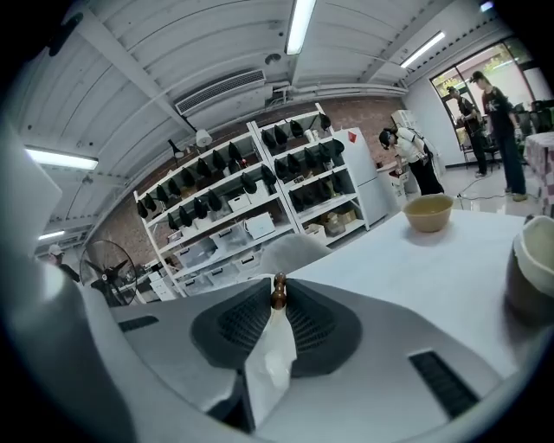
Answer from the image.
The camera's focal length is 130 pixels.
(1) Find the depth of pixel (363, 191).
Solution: Approx. 6.1 feet
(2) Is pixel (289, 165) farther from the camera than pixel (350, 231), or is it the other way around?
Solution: Pixel (350, 231)
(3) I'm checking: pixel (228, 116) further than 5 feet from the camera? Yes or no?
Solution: Yes
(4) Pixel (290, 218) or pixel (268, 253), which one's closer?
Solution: Pixel (268, 253)
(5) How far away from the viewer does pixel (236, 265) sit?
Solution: Approx. 5.6 feet
